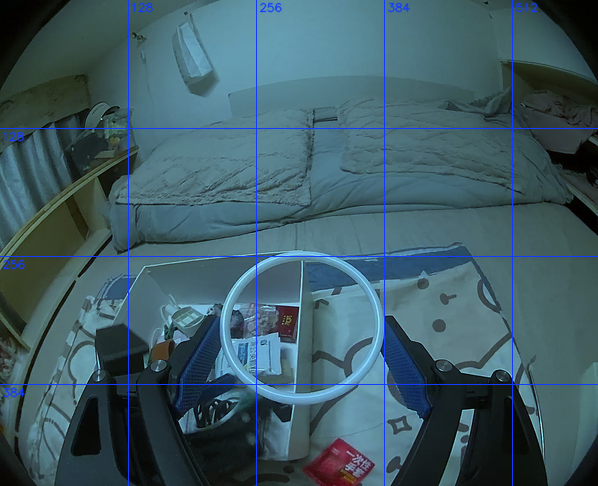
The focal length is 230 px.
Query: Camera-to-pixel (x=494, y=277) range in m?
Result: Along the camera's viewing axis, pixel (x=494, y=277) is 0.359 metres out.
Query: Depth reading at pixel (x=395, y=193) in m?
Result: The image puts pixel (x=395, y=193) at a depth of 0.603 metres.
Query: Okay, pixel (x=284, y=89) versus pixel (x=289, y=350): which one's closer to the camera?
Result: Between pixel (x=284, y=89) and pixel (x=289, y=350), the lens is nearest to pixel (x=289, y=350).
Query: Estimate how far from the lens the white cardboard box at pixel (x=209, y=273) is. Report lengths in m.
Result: In this image, the depth of the white cardboard box at pixel (x=209, y=273) is roughly 0.360 metres.
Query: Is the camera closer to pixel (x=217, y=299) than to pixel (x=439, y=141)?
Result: yes
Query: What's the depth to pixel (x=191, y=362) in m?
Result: From the lens, pixel (x=191, y=362) is about 0.075 metres away.
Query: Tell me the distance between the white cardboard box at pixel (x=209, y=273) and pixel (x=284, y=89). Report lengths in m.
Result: Between the white cardboard box at pixel (x=209, y=273) and pixel (x=284, y=89), the distance is 0.836 metres.
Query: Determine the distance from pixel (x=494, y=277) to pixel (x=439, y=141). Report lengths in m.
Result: A string stretched from pixel (x=494, y=277) to pixel (x=439, y=141) would measure 0.456 metres.
